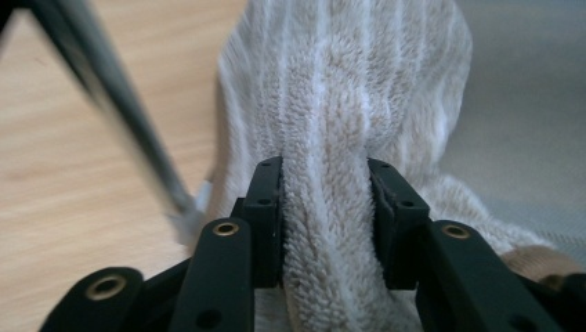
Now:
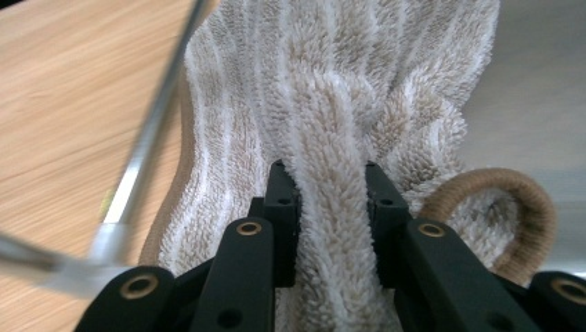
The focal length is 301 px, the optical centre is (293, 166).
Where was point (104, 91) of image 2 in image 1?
[174, 96]
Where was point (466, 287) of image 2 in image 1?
on the gripper
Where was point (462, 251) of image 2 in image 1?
on the gripper
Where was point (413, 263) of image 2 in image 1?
on the gripper
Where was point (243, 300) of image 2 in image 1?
on the gripper
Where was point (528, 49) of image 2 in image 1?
out of view
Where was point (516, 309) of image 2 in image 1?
on the gripper
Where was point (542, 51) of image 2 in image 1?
out of view
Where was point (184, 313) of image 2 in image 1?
on the gripper
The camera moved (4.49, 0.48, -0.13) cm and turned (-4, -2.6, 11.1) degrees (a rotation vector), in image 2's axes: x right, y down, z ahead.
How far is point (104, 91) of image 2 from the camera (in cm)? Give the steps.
Same point in image 1: (174, 96)
Lens distortion: small
Corrected for the turn = (174, 96) rotated by (4, 2.6, -11.1) degrees = (175, 98)
Disparity in x = 175 - 104 = 71 px
Pixels from centre = 175 - 293 = -118 px
Depth = (focal length * move right - pixels from centre * move ahead) / disparity = (301 * 4.49 - (-118) * (-0.13)) / 71 = (1351.49 - 15.34) / 71 = 1336.15 / 71 = 18.8 cm
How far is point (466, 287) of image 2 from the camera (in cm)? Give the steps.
Same point in image 1: it moves with the camera, so can't triangulate
Estimated depth: about 5.2 cm
